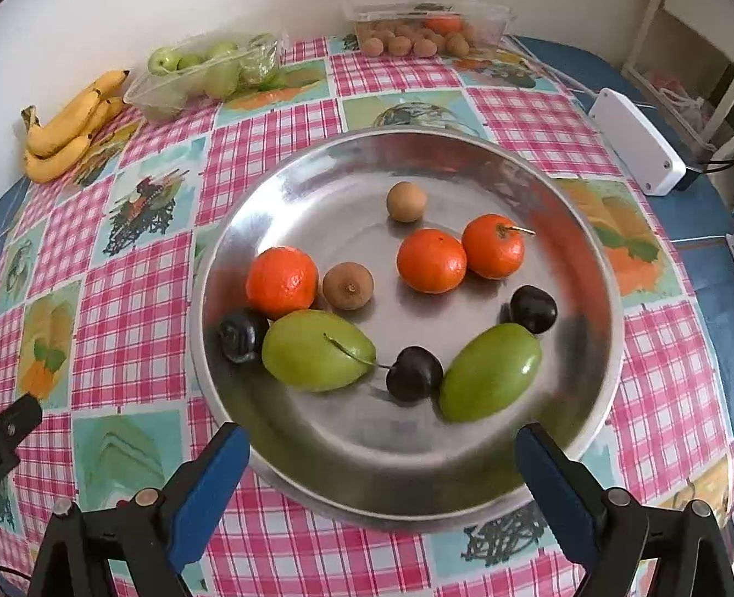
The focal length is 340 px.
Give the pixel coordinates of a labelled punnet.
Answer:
[426, 18]

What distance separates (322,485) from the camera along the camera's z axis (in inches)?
5.21

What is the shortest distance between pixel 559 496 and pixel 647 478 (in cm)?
15.2

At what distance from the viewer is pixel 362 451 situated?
16.0 cm

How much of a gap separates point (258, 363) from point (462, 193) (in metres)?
0.171

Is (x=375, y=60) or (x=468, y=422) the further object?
(x=375, y=60)

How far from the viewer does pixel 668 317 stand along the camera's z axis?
6.90 inches

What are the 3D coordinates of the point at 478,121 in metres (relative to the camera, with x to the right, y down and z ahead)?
(0.096, -0.160, 0.260)

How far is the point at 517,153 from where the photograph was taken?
0.802 feet

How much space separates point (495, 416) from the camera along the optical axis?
0.527ft

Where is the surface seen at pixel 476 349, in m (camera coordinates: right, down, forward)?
(0.052, 0.024, 0.152)

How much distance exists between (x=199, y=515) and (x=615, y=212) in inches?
12.45

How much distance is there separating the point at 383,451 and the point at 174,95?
389 millimetres

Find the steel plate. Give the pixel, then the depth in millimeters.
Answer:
(283,197), 209 millimeters

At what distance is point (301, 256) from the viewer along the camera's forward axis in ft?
0.577

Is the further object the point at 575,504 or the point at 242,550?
the point at 242,550

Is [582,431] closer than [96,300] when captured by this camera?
Yes

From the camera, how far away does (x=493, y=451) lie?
151 millimetres

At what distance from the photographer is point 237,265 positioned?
7.58 inches
